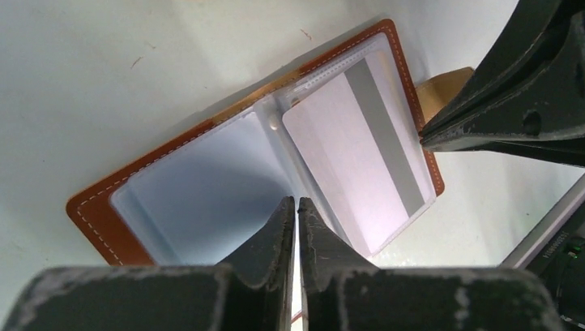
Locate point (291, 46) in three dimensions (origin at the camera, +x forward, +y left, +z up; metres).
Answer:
(0.149, 0.000, 0.051)

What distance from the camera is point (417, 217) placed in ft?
0.611

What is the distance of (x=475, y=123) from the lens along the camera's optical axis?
129mm

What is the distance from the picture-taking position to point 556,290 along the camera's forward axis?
0.264 meters

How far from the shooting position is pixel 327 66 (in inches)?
5.77

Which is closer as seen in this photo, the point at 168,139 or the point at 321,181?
the point at 168,139

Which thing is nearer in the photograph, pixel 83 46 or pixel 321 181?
pixel 83 46

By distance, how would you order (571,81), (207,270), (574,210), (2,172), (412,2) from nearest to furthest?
(207,270), (571,81), (2,172), (412,2), (574,210)

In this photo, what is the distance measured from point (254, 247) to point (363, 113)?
89mm

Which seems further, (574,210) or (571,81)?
(574,210)

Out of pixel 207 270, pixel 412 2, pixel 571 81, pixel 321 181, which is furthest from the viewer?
pixel 412 2

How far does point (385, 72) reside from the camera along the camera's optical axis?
159mm

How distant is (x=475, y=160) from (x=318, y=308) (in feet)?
0.691

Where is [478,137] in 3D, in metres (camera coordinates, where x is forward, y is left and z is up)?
(0.129, -0.070, 0.011)

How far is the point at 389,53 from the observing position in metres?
0.161

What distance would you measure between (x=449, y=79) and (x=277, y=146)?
10.0cm

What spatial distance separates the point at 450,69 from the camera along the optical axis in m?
0.197

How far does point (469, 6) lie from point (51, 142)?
215 millimetres

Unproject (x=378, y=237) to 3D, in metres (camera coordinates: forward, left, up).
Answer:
(0.173, -0.043, -0.036)

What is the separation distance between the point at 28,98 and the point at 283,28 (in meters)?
0.094

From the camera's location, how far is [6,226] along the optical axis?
0.114 meters

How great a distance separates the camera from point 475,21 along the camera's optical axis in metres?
0.200

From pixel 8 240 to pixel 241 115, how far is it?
0.287 feet
